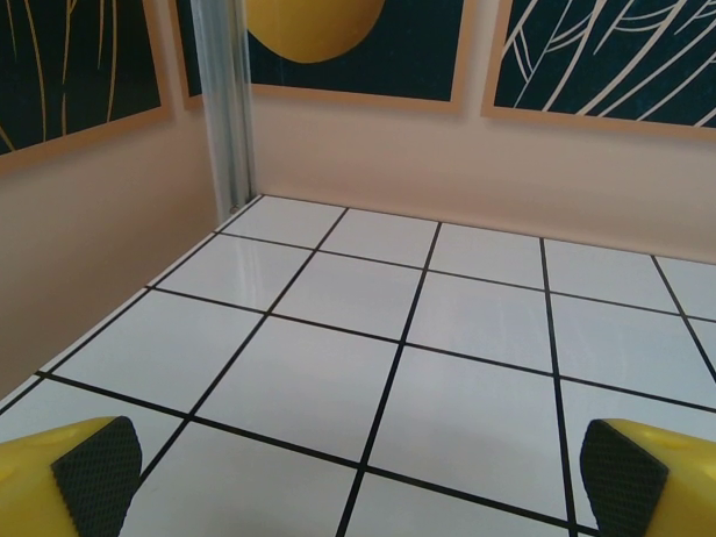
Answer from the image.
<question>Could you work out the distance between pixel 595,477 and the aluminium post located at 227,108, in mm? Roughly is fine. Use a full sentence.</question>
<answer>A straight line from pixel 595,477 to the aluminium post located at 227,108 would be 484 mm long.</answer>
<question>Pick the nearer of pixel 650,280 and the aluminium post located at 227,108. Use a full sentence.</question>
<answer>Between pixel 650,280 and the aluminium post located at 227,108, the one more in the foreground is pixel 650,280.</answer>
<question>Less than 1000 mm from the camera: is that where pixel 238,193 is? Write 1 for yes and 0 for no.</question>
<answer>1</answer>
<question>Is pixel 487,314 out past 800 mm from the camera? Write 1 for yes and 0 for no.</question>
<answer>0</answer>
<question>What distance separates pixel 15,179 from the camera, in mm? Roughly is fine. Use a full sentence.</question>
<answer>Pixel 15,179 lies at roughly 293 mm from the camera.</answer>
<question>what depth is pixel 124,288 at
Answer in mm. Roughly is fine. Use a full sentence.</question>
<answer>Measured from the camera, pixel 124,288 is 406 mm away.</answer>
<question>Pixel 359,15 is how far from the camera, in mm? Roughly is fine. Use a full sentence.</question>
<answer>The distance between the camera and pixel 359,15 comes out to 436 mm.</answer>
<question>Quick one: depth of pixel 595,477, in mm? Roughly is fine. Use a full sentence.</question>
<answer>The distance from the camera to pixel 595,477 is 90 mm.</answer>
